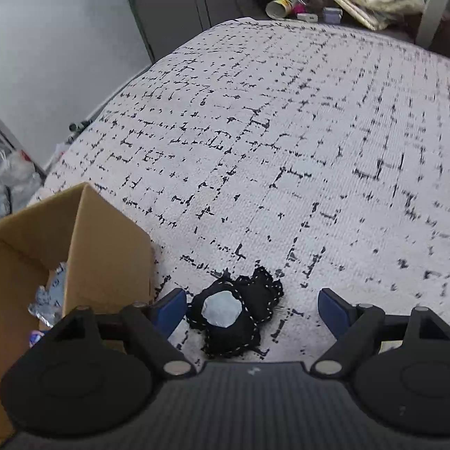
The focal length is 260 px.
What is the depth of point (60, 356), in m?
0.05
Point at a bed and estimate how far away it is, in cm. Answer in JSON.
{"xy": [325, 156], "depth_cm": 21.5}
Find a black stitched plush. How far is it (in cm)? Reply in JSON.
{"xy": [235, 315], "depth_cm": 15.2}
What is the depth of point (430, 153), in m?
0.20
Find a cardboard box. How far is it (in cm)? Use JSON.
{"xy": [93, 249], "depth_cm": 12.1}
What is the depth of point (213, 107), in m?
0.28
